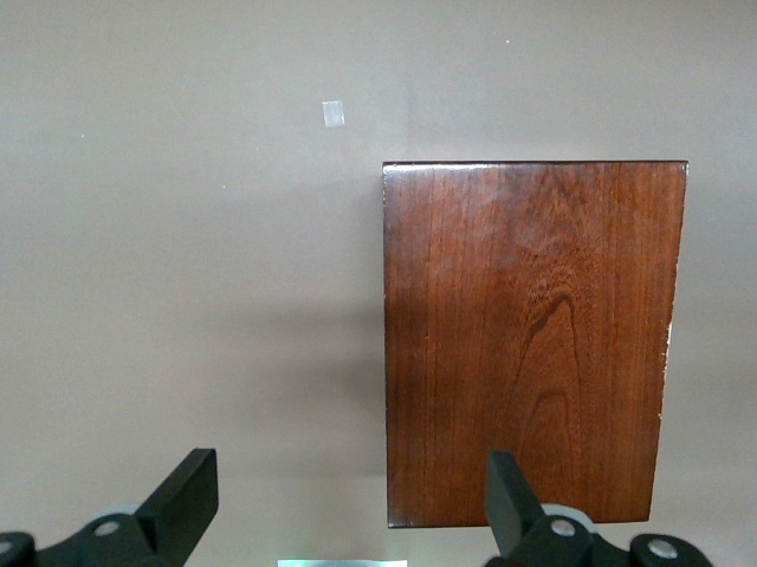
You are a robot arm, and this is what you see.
* **end effector tip to the box near x=532, y=343 distance:** 281 millimeters
